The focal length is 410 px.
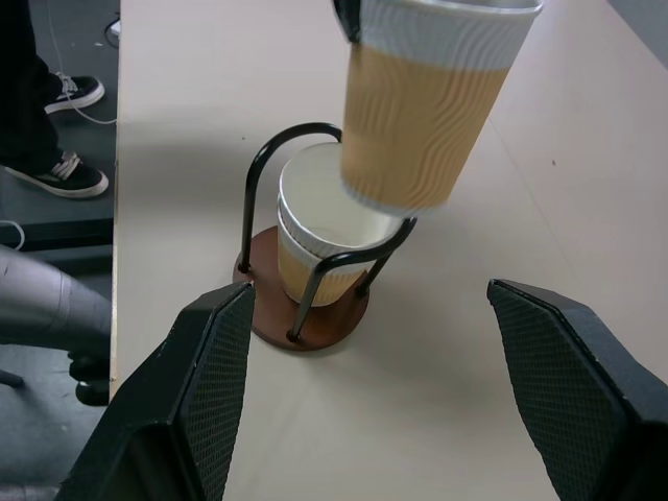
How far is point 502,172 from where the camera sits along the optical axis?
0.434 metres

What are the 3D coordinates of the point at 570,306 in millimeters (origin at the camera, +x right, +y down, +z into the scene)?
(47, 11, 79)

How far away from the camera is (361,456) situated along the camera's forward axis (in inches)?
10.58

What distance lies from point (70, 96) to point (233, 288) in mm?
1422

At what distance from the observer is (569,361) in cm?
7.1

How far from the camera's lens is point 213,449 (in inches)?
2.74

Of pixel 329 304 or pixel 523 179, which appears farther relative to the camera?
pixel 523 179

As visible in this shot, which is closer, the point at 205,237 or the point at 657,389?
the point at 657,389

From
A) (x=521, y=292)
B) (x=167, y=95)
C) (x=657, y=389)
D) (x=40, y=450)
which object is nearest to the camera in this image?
(x=657, y=389)

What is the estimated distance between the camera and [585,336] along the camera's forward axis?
0.071m

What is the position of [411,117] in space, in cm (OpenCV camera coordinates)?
(3.1, -5.1, 15.5)

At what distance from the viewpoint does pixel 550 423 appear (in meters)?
0.076

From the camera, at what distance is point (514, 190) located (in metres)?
0.424

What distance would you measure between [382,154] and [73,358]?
63.9 cm

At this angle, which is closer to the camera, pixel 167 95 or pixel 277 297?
pixel 277 297

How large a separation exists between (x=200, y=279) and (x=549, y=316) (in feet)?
0.879

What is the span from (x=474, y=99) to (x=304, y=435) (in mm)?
223

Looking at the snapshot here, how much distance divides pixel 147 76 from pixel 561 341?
1.431ft

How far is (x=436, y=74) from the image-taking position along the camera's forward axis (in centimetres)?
14.2

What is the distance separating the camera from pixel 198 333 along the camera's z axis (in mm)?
72

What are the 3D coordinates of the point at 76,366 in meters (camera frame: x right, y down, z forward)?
(-0.387, 0.178, 0.627)

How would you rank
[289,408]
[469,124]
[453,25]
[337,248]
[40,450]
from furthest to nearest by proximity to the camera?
[40,450], [289,408], [337,248], [469,124], [453,25]

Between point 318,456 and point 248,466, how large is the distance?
4.4 cm
